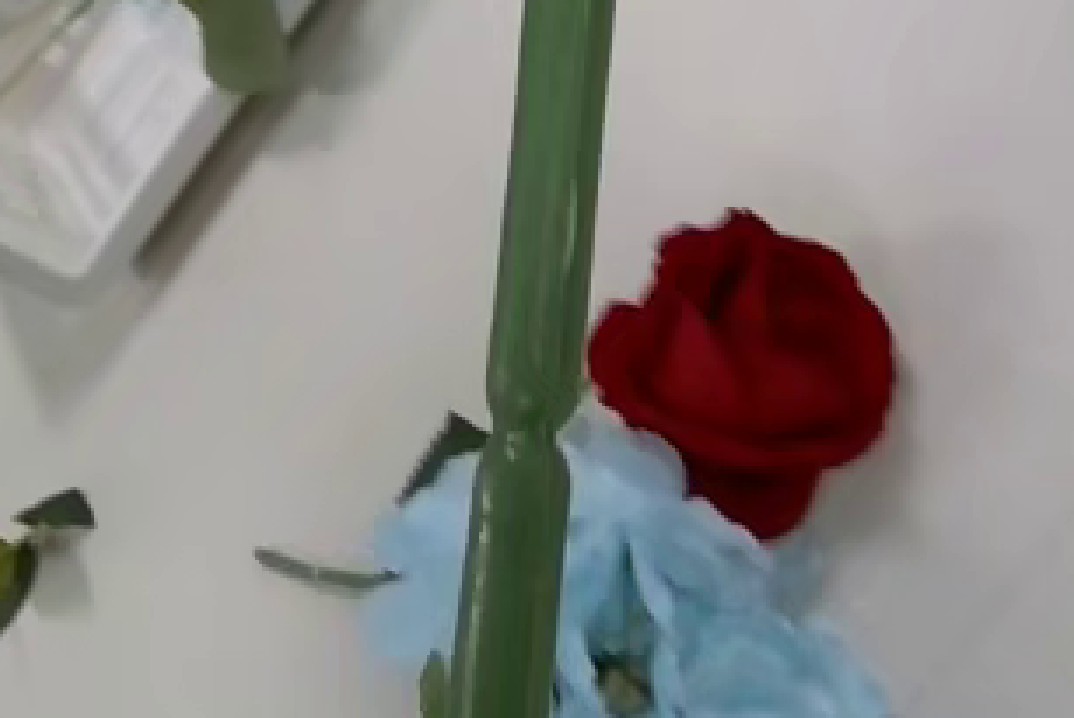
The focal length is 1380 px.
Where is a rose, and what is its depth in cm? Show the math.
Pixel: (760, 362)
Endpoints: (654, 267), (855, 457)
Size in the image = sqrt((855 - 654)^2 + (457 - 267)^2) = 277 px
Actual size: about 8.0 cm
Distance = focal length * actual size / size in the image = 1380 * 8.0 / 277 = 39.9 cm
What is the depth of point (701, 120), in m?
0.52
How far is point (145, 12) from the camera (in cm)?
90.7
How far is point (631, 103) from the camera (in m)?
0.56
